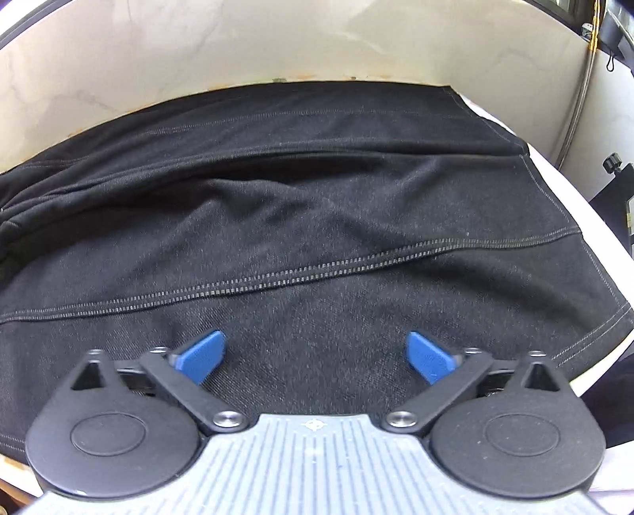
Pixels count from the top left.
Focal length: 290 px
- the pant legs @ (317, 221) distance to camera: 0.19 m
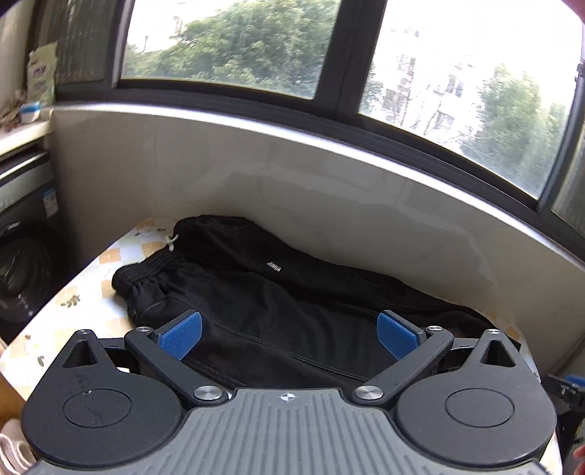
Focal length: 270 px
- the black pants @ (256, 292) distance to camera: 0.47 m
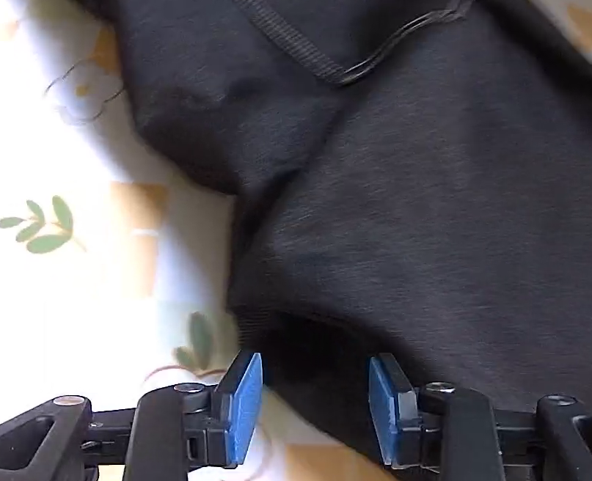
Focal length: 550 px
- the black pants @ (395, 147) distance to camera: 0.24 m
